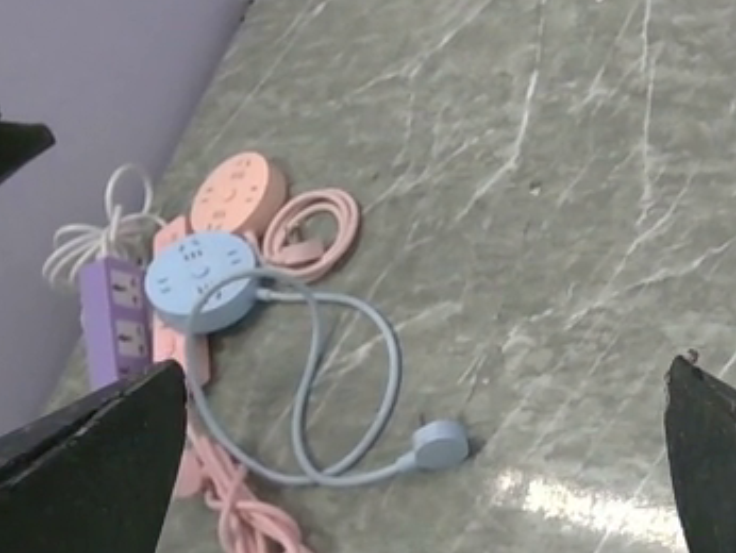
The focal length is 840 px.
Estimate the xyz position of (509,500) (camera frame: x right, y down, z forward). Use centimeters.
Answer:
(9.2, 14.6, 53.5)

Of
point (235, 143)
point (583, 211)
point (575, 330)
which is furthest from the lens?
point (235, 143)

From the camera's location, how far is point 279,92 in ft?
3.046

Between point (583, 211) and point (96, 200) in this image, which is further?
point (96, 200)

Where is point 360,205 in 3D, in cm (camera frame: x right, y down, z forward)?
(-0.6, -6.4, 76.0)

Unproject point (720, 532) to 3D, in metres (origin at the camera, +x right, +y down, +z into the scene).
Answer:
(0.049, 0.036, 0.111)

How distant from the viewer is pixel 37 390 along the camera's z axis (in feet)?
3.125

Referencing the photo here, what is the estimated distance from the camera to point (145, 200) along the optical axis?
3.362 ft

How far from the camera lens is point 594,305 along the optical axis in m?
0.566

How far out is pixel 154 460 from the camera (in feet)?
0.456

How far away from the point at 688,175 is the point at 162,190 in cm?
61.1

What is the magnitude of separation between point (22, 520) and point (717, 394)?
9.3cm

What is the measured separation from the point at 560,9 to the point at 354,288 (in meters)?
0.307

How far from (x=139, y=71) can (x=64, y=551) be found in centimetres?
98.0

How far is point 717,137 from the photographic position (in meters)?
0.570

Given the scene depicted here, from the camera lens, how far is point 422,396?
0.617 m

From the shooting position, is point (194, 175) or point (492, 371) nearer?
point (492, 371)

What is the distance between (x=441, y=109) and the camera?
758 millimetres

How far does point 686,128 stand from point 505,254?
16.2 cm

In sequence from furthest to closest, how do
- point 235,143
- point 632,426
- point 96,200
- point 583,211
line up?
point 96,200 → point 235,143 → point 583,211 → point 632,426

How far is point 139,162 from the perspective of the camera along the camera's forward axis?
40.37 inches

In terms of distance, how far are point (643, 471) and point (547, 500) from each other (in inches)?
2.54

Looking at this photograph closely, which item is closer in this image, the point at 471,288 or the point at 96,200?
the point at 471,288
